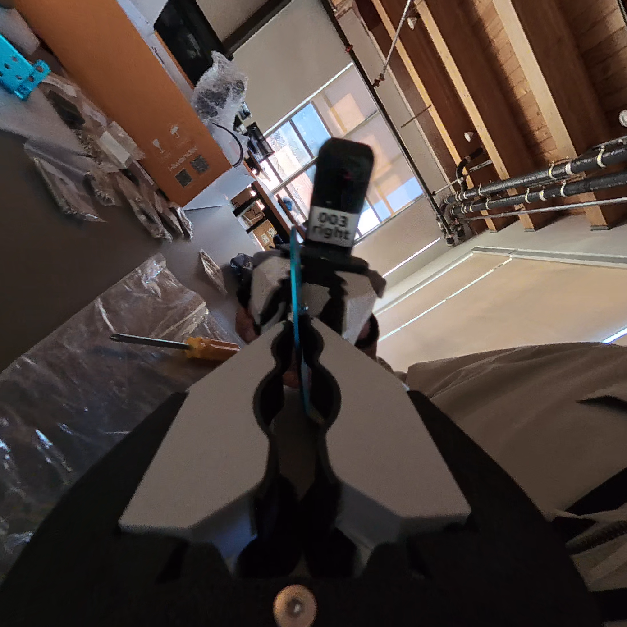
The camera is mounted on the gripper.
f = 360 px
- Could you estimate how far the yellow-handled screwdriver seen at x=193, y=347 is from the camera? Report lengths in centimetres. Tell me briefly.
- Approximately 26.2 cm.
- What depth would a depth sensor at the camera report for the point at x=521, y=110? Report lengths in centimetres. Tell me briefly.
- The point at x=521, y=110 sits about 438.6 cm away.
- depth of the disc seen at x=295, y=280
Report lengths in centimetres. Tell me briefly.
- Roughly 13.8 cm from the viewpoint.
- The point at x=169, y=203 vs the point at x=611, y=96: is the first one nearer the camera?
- yes
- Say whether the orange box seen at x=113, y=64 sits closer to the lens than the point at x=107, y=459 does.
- no
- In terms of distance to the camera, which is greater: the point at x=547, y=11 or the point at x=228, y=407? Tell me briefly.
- The point at x=547, y=11 sits farther back.
